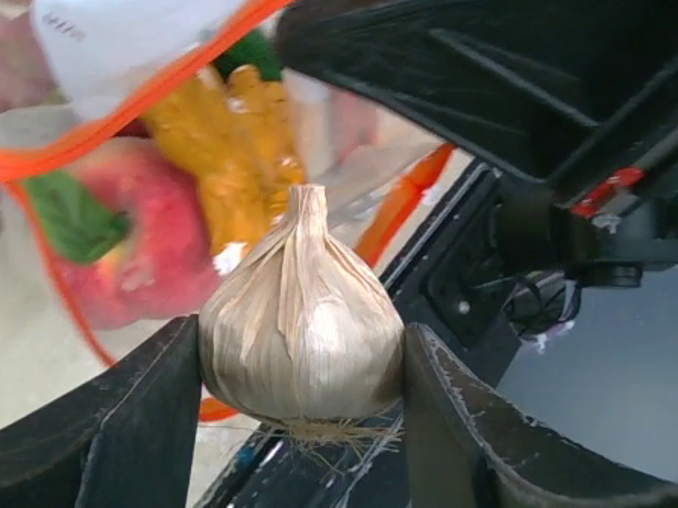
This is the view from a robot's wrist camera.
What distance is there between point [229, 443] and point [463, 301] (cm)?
approximately 20.8 centimetres
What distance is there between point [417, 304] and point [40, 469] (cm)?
approximately 41.8 centimetres
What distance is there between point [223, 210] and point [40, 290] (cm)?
approximately 16.5 centimetres
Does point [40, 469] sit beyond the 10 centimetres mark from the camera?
no
